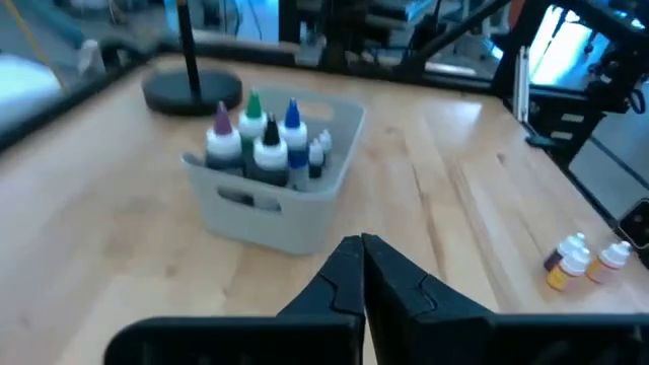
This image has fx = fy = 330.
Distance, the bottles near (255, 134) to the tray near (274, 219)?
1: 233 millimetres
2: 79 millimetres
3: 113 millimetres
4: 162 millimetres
2: 79 millimetres
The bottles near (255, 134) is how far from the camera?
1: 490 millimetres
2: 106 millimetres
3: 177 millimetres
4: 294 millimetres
4: 294 millimetres
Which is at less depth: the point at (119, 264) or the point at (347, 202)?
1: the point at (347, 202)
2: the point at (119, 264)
2: the point at (119, 264)
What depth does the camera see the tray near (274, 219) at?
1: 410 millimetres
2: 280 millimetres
2: 280 millimetres
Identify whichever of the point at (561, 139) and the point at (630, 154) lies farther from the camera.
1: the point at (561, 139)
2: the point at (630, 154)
2: the point at (630, 154)
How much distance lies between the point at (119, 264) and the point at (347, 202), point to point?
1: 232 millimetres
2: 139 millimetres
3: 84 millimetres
1: 232 millimetres
